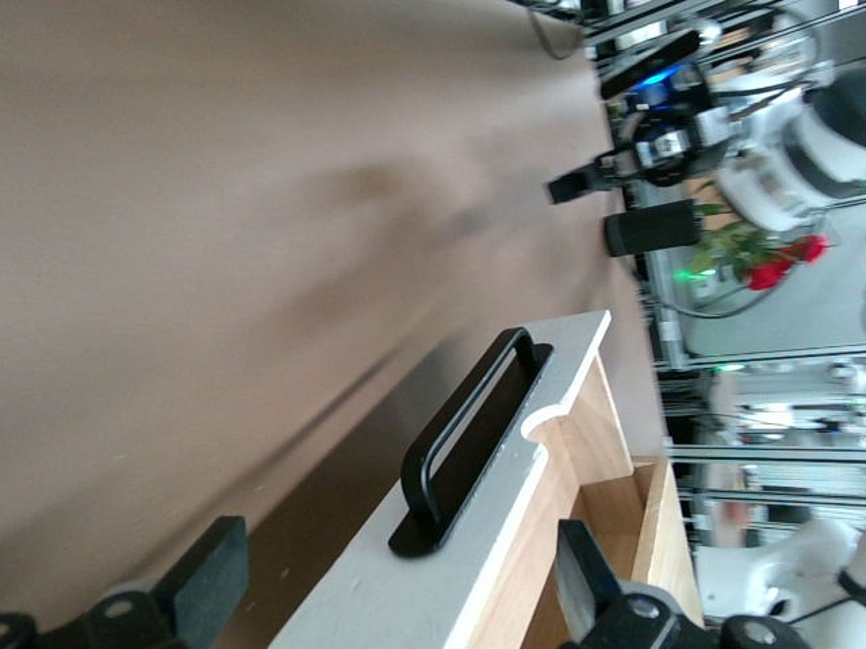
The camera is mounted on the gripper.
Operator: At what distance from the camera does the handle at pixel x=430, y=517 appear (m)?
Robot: 0.221
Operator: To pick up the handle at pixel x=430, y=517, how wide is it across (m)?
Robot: 0.034
